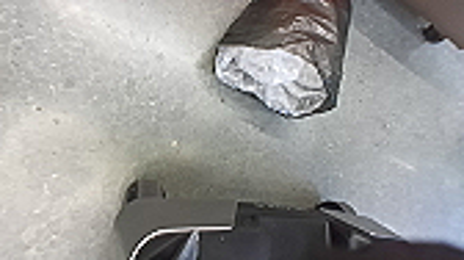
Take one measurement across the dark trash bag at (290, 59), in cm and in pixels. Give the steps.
True span ≈ 28.4 cm
Opposite edges: (216, 59), (341, 59)
Span in the image = 341 − 216 = 125 px
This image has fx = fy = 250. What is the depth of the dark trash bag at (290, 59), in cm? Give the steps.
Depth = focal length × true span / span in the image = 250 × 28.4 / 125 = 56.8 cm
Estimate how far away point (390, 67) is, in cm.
99.9
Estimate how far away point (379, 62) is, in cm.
97.3
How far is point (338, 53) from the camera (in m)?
0.551
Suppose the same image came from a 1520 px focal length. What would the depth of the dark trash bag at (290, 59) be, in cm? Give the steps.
Depth = focal length × true span / span in the image = 1520 × 28.4 / 125 = 345.3 cm
